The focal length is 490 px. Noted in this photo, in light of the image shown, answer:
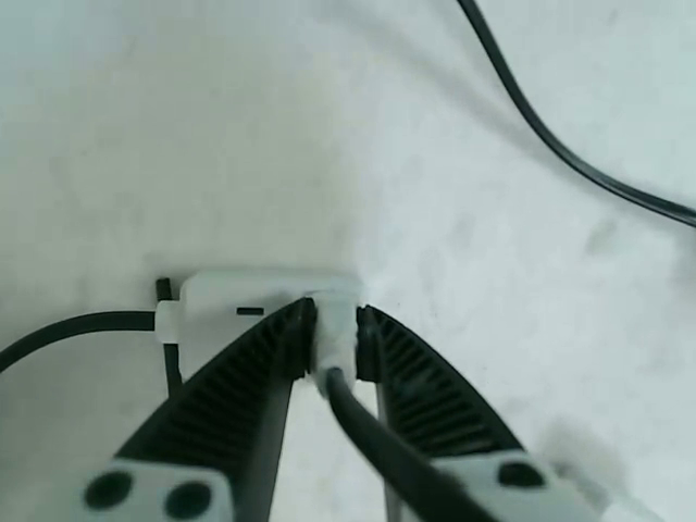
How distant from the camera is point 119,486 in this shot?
2.89 inches

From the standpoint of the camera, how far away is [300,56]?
0.473ft

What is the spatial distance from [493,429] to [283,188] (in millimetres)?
89

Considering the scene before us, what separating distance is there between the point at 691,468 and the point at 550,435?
52 millimetres

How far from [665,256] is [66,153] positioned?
0.185 meters

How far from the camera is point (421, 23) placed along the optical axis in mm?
146

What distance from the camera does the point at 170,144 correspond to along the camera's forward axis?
0.469ft

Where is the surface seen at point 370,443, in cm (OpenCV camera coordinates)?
(0.5, 3.3, 8.7)

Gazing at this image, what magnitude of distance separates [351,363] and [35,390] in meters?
0.101

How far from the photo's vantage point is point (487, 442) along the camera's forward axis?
0.088 meters

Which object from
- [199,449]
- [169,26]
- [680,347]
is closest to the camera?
[199,449]

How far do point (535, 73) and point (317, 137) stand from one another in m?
0.068

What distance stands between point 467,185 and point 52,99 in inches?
4.84

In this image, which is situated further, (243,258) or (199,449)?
(243,258)

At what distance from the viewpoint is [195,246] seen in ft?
0.487

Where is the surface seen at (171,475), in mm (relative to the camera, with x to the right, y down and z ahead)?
(-26, 33, 75)

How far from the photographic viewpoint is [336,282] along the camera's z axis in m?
0.151

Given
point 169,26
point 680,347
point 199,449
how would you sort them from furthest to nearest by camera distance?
point 680,347
point 169,26
point 199,449

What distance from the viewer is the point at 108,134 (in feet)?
0.469

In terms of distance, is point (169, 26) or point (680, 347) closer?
point (169, 26)

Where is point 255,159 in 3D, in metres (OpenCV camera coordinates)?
(-0.026, -0.028, 0.146)

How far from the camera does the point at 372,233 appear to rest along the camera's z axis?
5.96 inches

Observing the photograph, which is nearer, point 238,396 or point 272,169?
point 238,396
